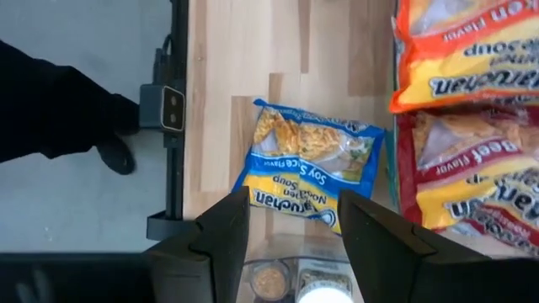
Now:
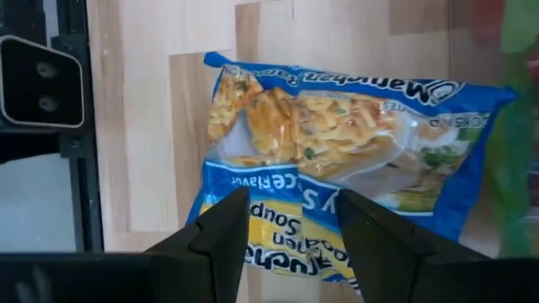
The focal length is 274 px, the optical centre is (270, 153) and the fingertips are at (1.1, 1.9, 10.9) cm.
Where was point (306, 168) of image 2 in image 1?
[302, 156]
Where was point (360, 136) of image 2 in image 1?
[325, 144]
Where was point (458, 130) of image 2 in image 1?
[364, 144]
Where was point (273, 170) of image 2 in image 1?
[286, 158]
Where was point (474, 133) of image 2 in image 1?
[370, 145]
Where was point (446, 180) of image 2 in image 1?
[363, 166]
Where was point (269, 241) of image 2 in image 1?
[281, 194]
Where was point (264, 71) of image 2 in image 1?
[284, 110]
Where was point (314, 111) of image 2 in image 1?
[307, 132]
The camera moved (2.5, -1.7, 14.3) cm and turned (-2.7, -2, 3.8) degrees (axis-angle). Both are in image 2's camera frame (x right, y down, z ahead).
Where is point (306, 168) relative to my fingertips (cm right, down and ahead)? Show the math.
In image 1: (302, 156)
Lens distortion: small
Without the rotation = (302, 156) rotated by (2.7, 2, -3.8) degrees = (311, 141)
Disparity in y = 141 - 168 = -27 px
Pixels from centre = 141 - 153 = -12 px
Depth = (focal length * move down - pixels from centre * move ahead) / disparity = (274 * (-1.7) - (-12) * 14.3) / (-27) = (-465.8 - (-171.6)) / (-27) = -294.2 / (-27) = 10.9 cm
Right of the camera = (x - centre x) * depth / focal length = (306 - 270) * 10.9 / 274 = 1.4 cm
Down from the camera = (y - centre y) * depth / focal length = (168 - 153) * 10.9 / 274 = 0.6 cm
From the fingertips = (right, down, depth) - fingertips = (1.4, 0.6, 10.9) - (1.1, 1.9, 10.9) = (0.3, -1.3, 0.0) cm
Between the fingers? maybe
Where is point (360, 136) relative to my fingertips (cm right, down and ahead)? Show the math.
In image 1: (325, 144)
Lens distortion: small, but the parallax is too slight for a reliable depth
Depth ≈ 10.3 cm
Right of the camera = (x - centre x) * depth / focal length = (360 - 270) * 10.3 / 274 = 3.4 cm
Down from the camera = (y - centre y) * depth / focal length = (136 - 153) * 10.3 / 274 = -0.6 cm
From the fingertips = (right, down, depth) - fingertips = (3.4, -0.6, 10.3) - (1.1, 1.9, 10.9) = (2.3, -2.5, -0.6) cm
Between the fingers? no
